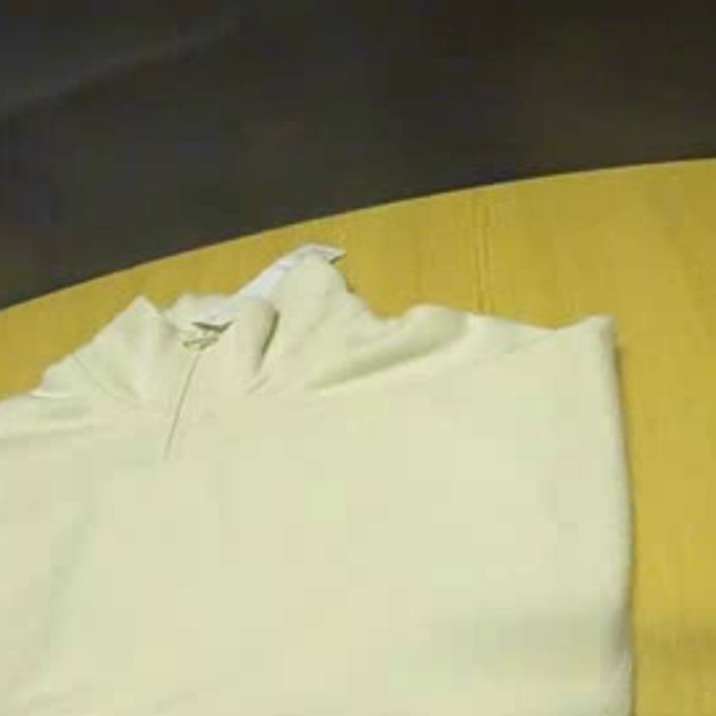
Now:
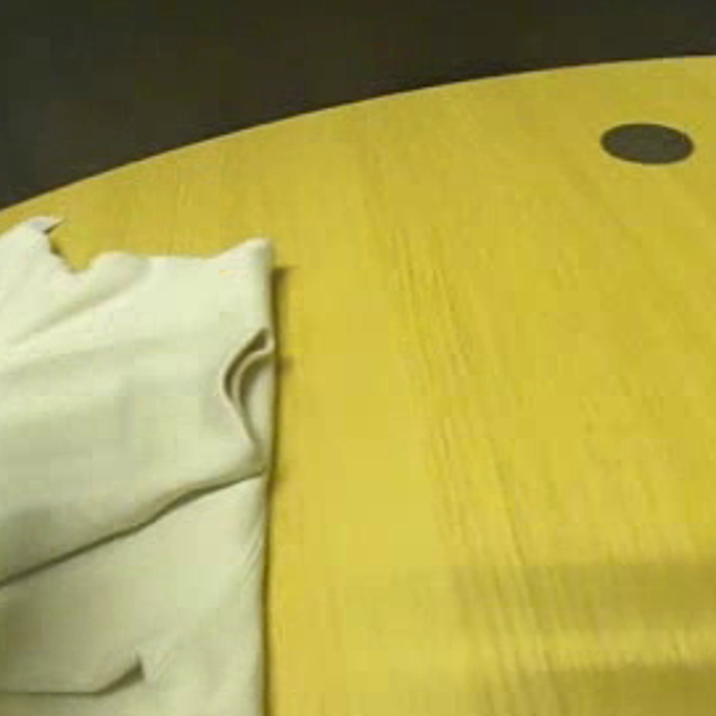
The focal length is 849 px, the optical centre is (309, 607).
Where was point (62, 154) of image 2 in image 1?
[346, 180]
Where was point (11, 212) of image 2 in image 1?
[283, 235]
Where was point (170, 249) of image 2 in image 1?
[485, 307]
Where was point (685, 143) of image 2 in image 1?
out of view
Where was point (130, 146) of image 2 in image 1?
[418, 179]
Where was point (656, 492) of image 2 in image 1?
out of view
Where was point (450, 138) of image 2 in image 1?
out of view
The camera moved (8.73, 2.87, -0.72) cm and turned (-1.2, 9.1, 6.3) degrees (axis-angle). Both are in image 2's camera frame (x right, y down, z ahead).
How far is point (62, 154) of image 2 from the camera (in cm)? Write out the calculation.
In image 1: (346, 180)
Lens distortion: too large to triangulate
Depth ≈ 53.4 cm
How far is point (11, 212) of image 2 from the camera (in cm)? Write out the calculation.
In image 1: (283, 235)
Lens distortion: too large to triangulate
Depth ≈ 56.3 cm
